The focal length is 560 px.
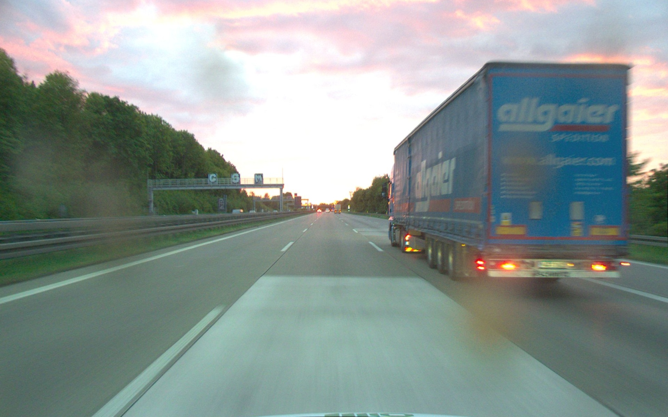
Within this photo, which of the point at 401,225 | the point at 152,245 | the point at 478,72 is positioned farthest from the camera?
the point at 401,225

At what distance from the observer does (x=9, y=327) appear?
23.1 ft

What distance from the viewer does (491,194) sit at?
32.1 ft

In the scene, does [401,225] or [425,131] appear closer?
[425,131]

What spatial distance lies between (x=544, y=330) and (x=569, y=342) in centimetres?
66

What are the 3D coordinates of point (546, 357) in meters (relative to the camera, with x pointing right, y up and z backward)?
(2.14, -1.51, -5.81)

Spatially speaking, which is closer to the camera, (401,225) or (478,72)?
(478,72)

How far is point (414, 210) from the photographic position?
17.9 meters

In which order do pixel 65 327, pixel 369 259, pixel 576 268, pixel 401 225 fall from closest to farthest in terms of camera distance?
pixel 65 327
pixel 576 268
pixel 369 259
pixel 401 225

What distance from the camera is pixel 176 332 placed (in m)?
6.82

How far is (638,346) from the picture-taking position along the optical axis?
20.8 ft

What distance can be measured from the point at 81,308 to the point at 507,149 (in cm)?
688

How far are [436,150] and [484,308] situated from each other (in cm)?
662

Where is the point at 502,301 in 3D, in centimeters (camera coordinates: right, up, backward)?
(265, -150, -916)

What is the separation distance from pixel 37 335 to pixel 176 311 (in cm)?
198

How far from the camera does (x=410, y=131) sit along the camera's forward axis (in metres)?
18.7

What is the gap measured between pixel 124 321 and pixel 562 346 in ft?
17.8

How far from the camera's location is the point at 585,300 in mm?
9489

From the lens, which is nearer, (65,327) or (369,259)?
(65,327)

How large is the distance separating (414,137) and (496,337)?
1208 centimetres

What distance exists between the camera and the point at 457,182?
40.0 feet

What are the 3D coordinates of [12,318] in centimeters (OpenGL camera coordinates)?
(-442, -146, -759)

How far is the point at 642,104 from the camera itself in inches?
344
